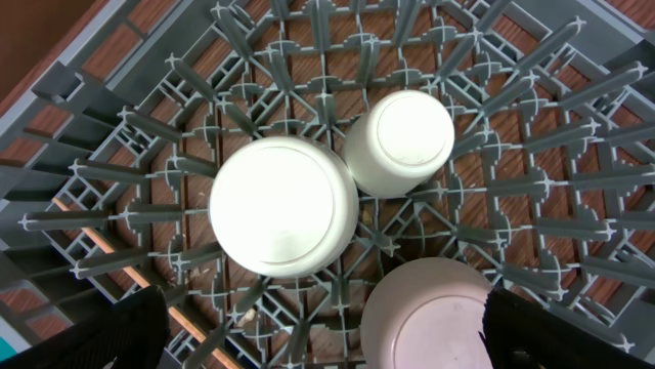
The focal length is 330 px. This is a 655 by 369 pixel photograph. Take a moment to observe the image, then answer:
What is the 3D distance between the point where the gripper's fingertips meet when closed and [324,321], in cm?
23.4

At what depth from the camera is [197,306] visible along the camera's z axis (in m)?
0.32

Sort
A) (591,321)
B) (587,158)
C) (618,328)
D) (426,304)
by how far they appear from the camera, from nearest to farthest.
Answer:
(426,304)
(591,321)
(618,328)
(587,158)

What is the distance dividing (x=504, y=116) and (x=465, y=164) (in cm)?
6.2

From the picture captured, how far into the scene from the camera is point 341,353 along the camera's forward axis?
310 millimetres

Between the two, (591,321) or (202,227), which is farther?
(202,227)

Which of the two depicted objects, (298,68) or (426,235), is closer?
(426,235)

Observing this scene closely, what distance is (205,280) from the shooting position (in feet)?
1.05

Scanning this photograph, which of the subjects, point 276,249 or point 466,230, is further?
point 466,230

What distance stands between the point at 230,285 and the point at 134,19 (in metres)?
0.29

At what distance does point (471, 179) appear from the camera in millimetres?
322

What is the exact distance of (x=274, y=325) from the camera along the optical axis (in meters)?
0.31

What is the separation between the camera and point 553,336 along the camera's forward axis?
6.7cm

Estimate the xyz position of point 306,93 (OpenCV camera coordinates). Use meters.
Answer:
(-0.017, -0.088, 0.328)

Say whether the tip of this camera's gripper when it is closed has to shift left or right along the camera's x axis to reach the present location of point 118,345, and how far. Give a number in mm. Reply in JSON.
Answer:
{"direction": "left", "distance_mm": 46}

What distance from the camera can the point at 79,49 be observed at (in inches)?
9.63

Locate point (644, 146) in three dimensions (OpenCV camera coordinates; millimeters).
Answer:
(297, -34, 305)

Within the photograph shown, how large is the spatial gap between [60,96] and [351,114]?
0.806 feet

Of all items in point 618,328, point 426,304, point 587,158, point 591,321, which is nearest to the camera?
point 426,304

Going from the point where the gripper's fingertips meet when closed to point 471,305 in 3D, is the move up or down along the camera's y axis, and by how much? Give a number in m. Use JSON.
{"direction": "down", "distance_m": 0.048}

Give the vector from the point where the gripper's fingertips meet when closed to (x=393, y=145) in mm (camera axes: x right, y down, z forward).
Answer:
(45, -59, 118)

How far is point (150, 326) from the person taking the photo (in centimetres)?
8.6

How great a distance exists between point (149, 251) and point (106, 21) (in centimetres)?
20.4

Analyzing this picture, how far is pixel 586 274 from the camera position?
0.30 metres

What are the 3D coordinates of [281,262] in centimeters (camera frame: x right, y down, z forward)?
(-2.9, 5.6, 23.1)

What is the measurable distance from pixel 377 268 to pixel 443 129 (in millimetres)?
154

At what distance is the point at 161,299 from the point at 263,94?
0.855 feet
